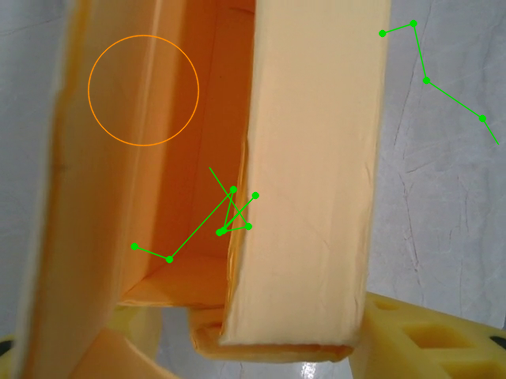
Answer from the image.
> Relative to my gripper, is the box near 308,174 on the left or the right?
right
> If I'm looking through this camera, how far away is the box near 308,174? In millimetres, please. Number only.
66
